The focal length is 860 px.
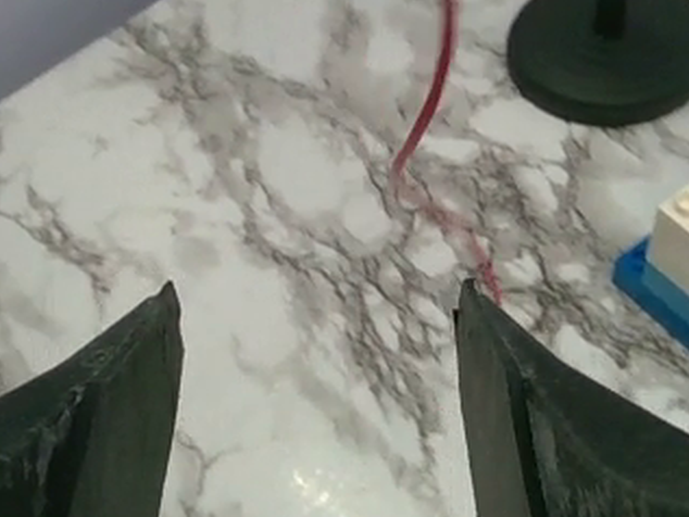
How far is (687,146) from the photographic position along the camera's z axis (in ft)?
1.461

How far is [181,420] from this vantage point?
1.332 feet

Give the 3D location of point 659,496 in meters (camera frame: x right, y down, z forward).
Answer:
(0.024, 0.018, 0.064)

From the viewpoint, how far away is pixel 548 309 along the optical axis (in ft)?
1.334

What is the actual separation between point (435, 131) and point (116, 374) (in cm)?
38.7

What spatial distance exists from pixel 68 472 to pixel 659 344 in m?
0.342

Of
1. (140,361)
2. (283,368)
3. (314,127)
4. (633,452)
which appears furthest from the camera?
(314,127)

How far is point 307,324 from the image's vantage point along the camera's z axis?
0.423 m

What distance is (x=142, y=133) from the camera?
0.515 meters

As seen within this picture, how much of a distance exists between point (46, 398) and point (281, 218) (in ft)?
1.195

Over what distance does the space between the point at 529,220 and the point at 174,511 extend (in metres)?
0.220

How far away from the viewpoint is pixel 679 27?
47.2 centimetres

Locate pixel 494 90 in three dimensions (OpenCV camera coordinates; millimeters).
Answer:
(87, -98, 489)

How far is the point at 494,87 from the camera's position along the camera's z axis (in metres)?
0.490

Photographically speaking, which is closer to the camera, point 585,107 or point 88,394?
point 88,394

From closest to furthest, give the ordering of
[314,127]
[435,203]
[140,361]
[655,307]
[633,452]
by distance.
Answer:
[633,452], [140,361], [655,307], [435,203], [314,127]

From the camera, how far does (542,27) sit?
48.7 centimetres

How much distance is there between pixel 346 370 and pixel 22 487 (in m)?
0.329

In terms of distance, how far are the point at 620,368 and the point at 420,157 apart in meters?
0.158

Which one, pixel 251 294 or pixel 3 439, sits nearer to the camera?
pixel 3 439

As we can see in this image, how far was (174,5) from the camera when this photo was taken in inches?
22.84

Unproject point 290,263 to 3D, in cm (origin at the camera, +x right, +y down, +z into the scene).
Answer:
(-2.8, 0.2, 44.5)
